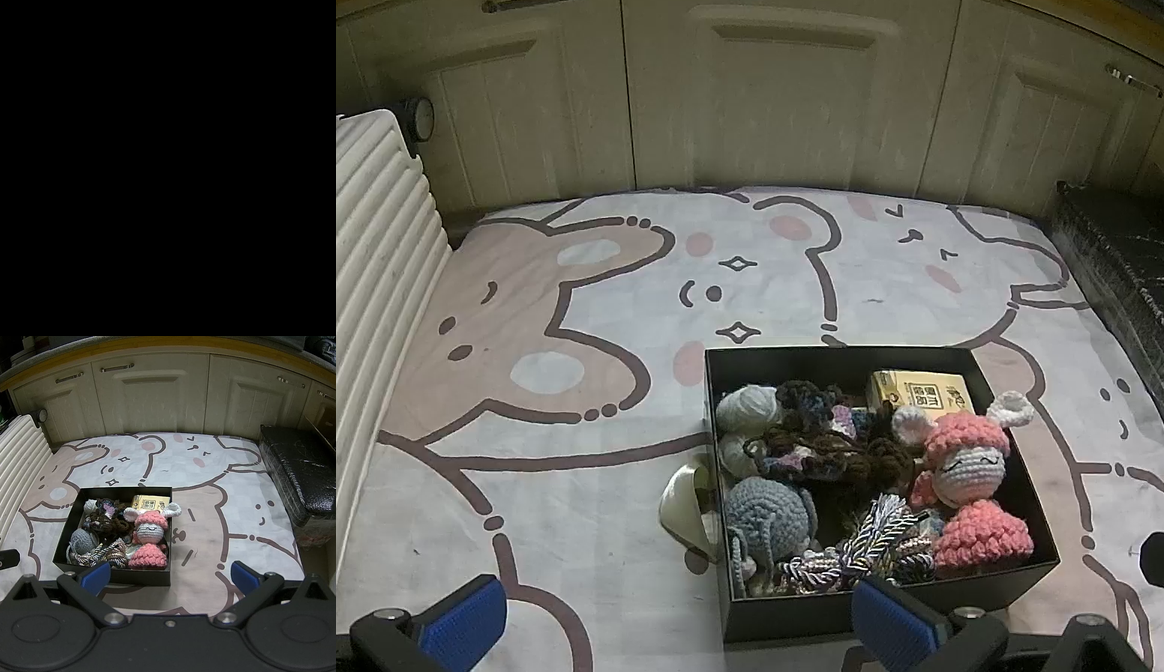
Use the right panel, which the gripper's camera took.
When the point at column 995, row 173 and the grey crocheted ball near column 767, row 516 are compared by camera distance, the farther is the point at column 995, row 173.
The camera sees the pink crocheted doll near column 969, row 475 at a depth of 11.9 inches.
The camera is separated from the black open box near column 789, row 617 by 10.4 inches.
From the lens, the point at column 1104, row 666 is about 2.7 inches away.
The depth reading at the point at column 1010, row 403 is 13.2 inches.
